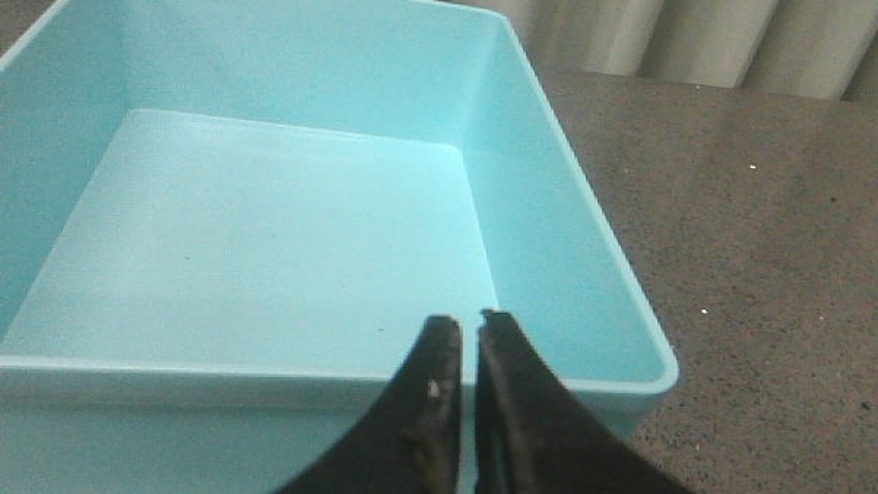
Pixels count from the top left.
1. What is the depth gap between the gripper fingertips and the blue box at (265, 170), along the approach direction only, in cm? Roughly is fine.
The blue box at (265, 170) is 31cm ahead.
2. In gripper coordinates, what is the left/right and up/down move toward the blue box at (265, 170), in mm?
Go 115mm left and 63mm down.
